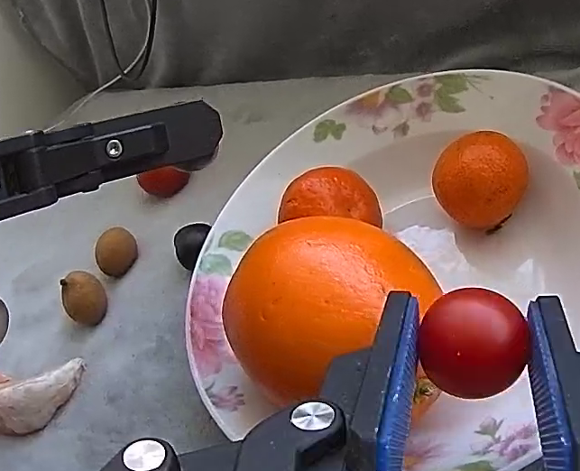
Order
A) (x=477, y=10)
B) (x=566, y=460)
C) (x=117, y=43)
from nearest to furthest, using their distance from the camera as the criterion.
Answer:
(x=566, y=460) → (x=477, y=10) → (x=117, y=43)

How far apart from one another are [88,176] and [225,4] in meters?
0.25

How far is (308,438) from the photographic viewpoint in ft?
0.25

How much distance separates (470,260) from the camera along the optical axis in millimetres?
202

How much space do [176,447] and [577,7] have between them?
28.1 centimetres

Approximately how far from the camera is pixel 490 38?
28.0 cm

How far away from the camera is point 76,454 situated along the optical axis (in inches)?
9.63

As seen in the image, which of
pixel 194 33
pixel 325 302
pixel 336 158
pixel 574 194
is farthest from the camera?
pixel 194 33

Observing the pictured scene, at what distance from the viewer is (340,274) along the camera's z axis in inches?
5.80

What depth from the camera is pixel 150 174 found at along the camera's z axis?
0.33m

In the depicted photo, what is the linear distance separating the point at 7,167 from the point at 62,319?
0.22 metres

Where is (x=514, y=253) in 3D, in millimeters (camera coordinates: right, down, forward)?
(82, 8, 192)

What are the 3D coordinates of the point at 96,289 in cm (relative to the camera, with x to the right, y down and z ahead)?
(-11.1, 3.1, 29.9)

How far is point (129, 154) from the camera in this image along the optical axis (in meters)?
0.16

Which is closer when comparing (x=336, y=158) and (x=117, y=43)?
(x=336, y=158)

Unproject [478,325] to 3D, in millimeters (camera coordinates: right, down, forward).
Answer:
(37, 18, 105)

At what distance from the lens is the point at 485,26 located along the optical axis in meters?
0.28

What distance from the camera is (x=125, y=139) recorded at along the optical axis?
0.16 metres

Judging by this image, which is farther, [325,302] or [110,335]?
[110,335]

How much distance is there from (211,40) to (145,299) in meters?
0.21

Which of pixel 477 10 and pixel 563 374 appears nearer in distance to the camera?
pixel 563 374

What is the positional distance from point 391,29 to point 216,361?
8.72 inches

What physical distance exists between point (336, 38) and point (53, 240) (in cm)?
24.5
